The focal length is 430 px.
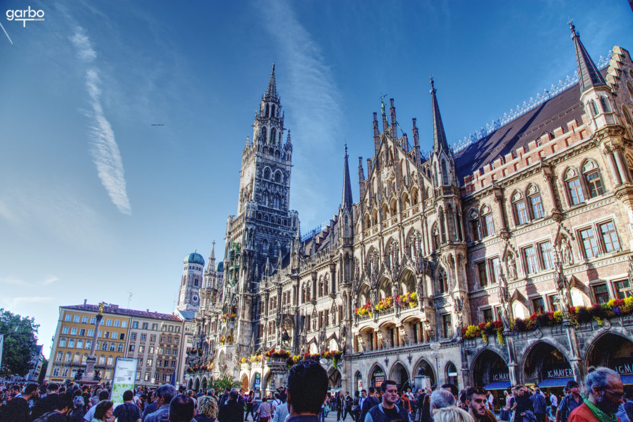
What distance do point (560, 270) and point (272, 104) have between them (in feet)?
208

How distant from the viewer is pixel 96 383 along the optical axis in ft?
98.7

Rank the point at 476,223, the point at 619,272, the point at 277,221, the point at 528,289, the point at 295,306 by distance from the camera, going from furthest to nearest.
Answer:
1. the point at 277,221
2. the point at 295,306
3. the point at 476,223
4. the point at 528,289
5. the point at 619,272

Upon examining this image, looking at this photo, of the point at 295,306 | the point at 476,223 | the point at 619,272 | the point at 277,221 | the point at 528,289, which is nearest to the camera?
the point at 619,272

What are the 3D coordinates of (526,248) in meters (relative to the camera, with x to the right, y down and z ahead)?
(13.07, 2.30, 26.58)

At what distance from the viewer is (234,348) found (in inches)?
2170

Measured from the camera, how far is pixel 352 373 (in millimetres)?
36312

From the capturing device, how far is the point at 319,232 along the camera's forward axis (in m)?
59.4

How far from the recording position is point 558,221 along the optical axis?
25.1 m

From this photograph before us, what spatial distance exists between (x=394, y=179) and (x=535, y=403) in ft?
86.5

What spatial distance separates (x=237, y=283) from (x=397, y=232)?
32622mm

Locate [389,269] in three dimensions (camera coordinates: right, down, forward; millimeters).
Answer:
(5951, 4771, 34781)

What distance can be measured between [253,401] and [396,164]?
22.3 meters

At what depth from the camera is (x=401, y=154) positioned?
37844mm

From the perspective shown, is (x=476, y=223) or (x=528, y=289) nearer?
(x=528, y=289)

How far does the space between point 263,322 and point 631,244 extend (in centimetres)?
4178

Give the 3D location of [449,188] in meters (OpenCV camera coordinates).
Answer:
(9.70, -1.67, 31.33)

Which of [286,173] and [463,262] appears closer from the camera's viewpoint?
[463,262]

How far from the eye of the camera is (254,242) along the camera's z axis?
6384 centimetres

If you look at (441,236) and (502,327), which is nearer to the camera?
(502,327)

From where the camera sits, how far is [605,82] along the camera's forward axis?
1011 inches

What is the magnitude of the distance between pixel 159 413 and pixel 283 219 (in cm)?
6300

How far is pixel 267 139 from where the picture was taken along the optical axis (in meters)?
73.9
